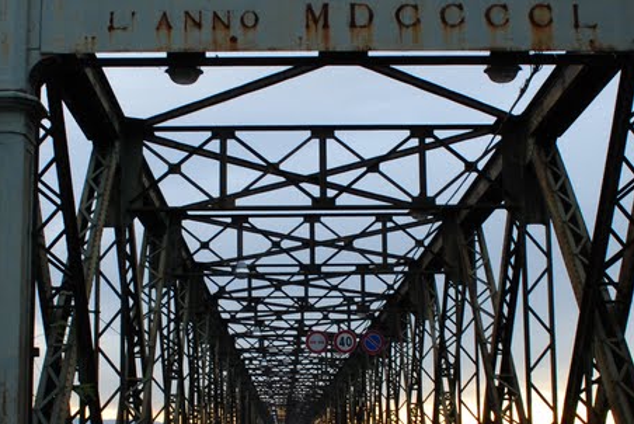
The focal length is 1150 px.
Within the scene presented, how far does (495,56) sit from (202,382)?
30403mm

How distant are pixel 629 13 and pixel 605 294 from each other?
3.35 meters

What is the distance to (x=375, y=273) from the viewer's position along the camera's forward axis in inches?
1257

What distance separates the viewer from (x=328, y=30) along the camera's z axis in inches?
474

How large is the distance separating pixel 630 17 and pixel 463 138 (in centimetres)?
732

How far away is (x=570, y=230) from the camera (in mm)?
14811

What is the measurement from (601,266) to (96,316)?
7289mm

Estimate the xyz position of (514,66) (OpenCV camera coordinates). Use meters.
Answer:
(2.11, -1.55, 12.49)

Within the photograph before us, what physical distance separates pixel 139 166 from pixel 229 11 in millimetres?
7092

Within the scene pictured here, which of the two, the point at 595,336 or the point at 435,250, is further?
the point at 435,250

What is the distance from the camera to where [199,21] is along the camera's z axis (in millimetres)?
11961

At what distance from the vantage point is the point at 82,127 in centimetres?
1690

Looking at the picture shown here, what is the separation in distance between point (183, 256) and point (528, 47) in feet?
63.8

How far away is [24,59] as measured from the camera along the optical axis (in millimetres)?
11418

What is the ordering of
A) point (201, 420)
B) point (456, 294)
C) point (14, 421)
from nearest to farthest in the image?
1. point (14, 421)
2. point (456, 294)
3. point (201, 420)

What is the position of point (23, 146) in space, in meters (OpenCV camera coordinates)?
(-2.84, -0.63, 11.11)

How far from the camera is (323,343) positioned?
33022 millimetres

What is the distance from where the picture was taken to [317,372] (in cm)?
7680

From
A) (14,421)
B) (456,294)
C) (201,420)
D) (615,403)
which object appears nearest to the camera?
(14,421)

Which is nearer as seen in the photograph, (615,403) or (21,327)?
(21,327)

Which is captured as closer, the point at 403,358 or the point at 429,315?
the point at 429,315

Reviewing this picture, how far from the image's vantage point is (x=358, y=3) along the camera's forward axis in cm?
1208

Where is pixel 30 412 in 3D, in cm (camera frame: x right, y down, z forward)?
(-279, 194, 1108)
